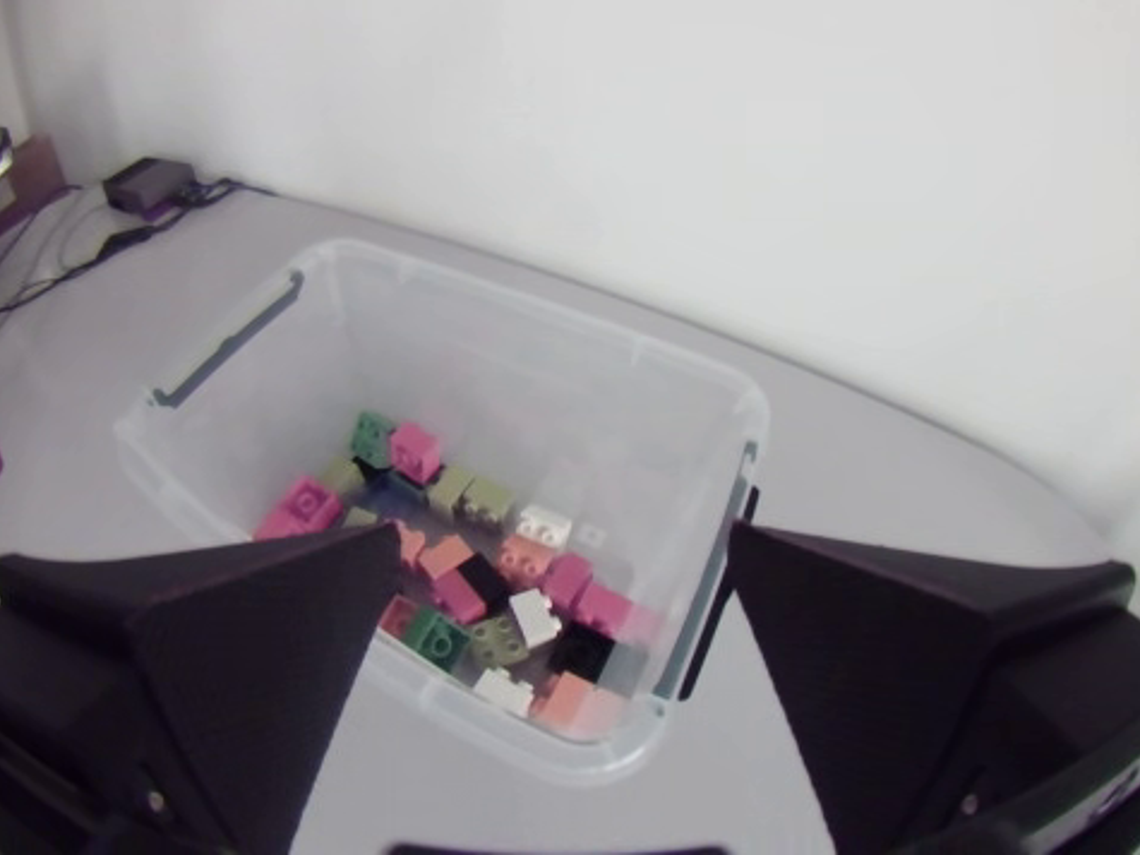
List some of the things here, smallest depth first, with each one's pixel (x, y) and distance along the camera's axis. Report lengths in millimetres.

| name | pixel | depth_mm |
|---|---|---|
| green toy block | [435, 637] | 287 |
| clear plastic bin | [651, 447] | 297 |
| green toy block | [495, 642] | 304 |
| pink toy block | [452, 592] | 315 |
| pink toy block | [598, 606] | 316 |
| pink toy block | [565, 580] | 326 |
| pink toy block | [524, 560] | 333 |
| pink toy block | [452, 551] | 333 |
| pink toy block | [308, 505] | 335 |
| pink toy block | [416, 455] | 362 |
| green toy block | [486, 503] | 364 |
| green toy block | [342, 476] | 368 |
| green toy block | [452, 483] | 370 |
| green toy block | [370, 433] | 374 |

